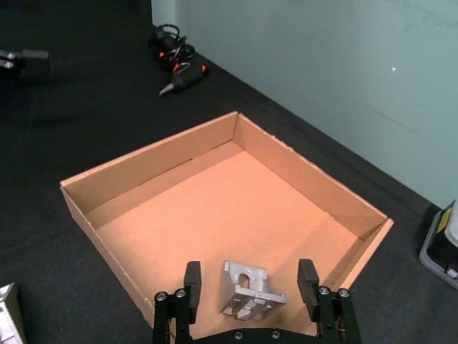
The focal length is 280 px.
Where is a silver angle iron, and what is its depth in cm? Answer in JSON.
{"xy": [250, 297], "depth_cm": 17.8}
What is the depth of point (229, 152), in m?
0.338
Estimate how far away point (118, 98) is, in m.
0.379
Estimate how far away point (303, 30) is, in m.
0.655
